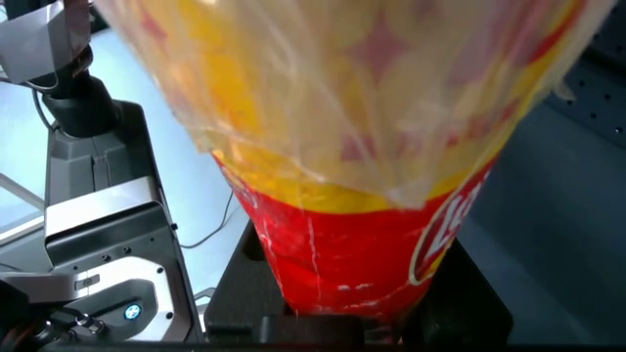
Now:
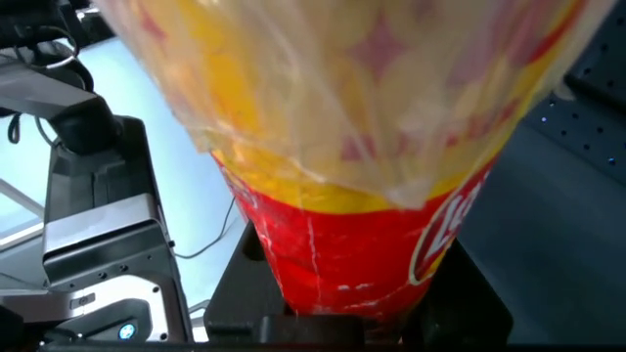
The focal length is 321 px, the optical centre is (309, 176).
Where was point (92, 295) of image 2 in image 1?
[96, 277]
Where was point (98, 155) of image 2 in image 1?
[97, 139]
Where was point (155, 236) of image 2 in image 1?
[157, 218]
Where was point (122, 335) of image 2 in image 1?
[128, 316]
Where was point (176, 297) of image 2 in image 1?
[180, 277]
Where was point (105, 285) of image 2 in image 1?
[109, 266]
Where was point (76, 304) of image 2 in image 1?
[81, 285]
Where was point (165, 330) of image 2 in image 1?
[171, 310]
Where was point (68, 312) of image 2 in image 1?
[74, 293]
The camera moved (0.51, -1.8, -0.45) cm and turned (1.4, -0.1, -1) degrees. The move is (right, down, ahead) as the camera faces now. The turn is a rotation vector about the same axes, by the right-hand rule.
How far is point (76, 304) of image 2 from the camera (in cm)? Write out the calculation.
Same point in image 1: (81, 285)
Lens distortion: small
Corrected for the turn = (81, 285) rotated by (-1.4, 0.1, 1) degrees = (78, 290)
Shift in y = 290 − 304 = -14 px
Pixels from centre = 290 − 176 = 114 px
Depth = (focal length × move down − pixels from centre × move ahead) / shift = (321 × (-1.8) − 114 × (-0.45)) / (-14) = (-577.8 − (-51.3)) / (-14) = -526.5 / (-14) = 37.6 cm
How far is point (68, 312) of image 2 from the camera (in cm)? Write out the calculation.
Same point in image 1: (74, 293)
Lens distortion: small
Corrected for the turn = (74, 293) rotated by (-1.4, 0.1, 1) degrees = (71, 298)
Shift in y = 298 − 312 = -14 px
Pixels from centre = 298 − 176 = 122 px
Depth = (focal length × move down − pixels from centre × move ahead) / shift = (321 × (-1.8) − 122 × (-0.45)) / (-14) = (-577.8 − (-54.9)) / (-14) = -522.9 / (-14) = 37.4 cm
